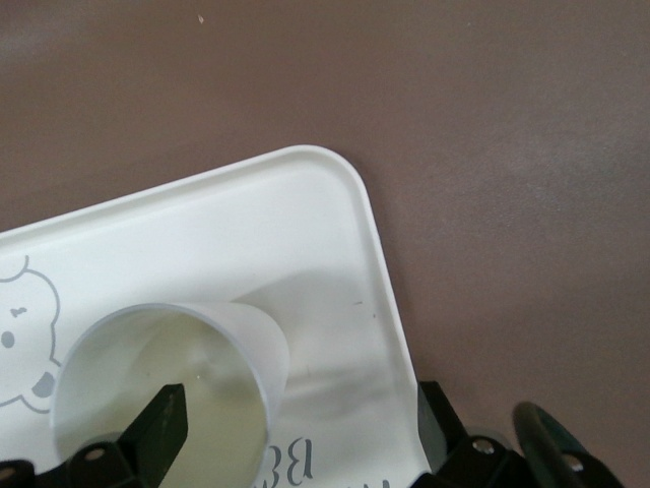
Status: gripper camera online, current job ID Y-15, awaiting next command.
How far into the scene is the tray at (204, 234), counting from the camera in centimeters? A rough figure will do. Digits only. 21
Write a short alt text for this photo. White cup on a white tray, brown surface
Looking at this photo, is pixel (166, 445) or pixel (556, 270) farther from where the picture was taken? pixel (556, 270)
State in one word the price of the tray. Unknown
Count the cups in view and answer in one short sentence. There is one cup.
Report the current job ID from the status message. Job ID Y-15
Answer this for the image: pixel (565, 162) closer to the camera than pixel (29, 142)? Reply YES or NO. YES
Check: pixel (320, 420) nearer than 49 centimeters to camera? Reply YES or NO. YES
